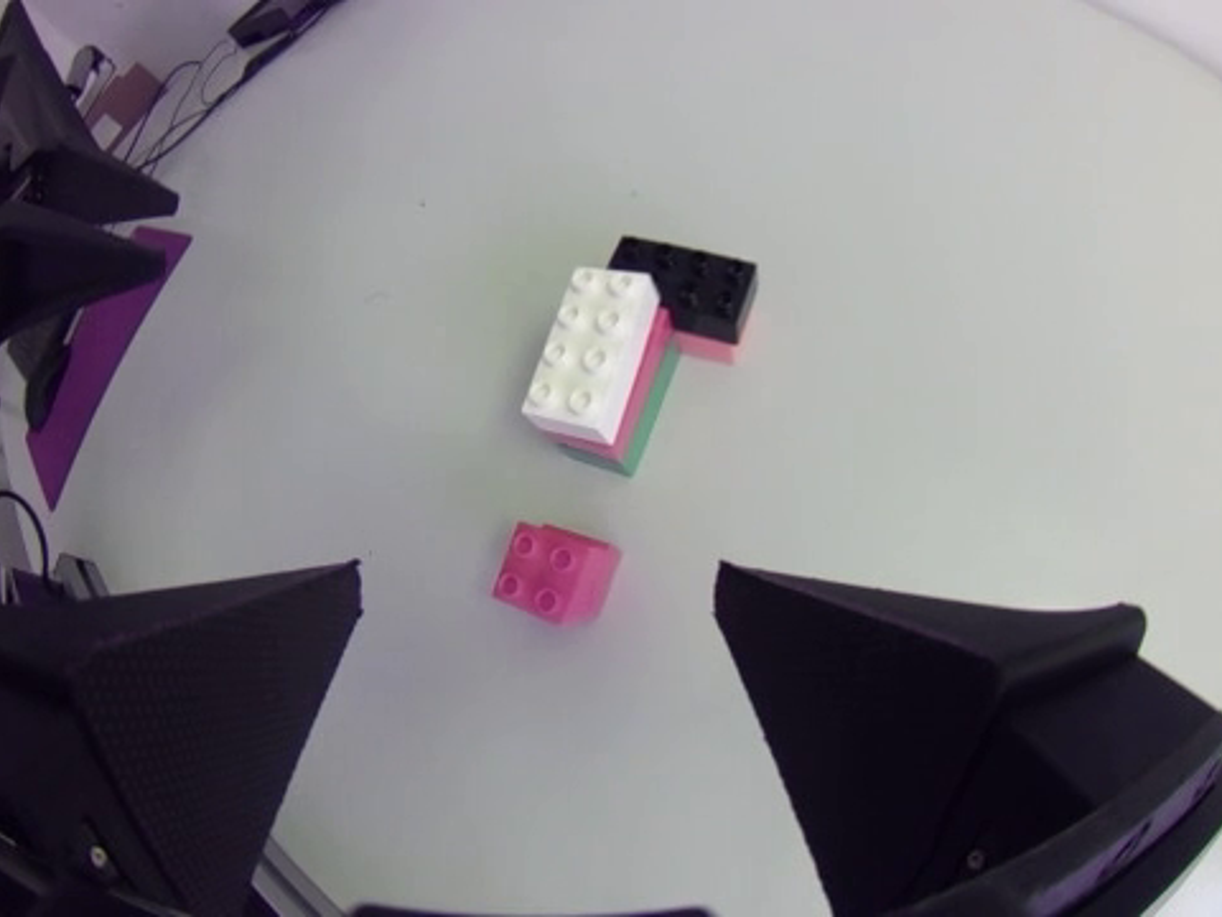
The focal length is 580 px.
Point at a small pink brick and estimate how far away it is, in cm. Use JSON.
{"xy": [553, 582], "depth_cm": 20.5}
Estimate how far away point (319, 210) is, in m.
0.43
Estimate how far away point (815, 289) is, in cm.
25.1
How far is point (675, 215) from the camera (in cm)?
29.7
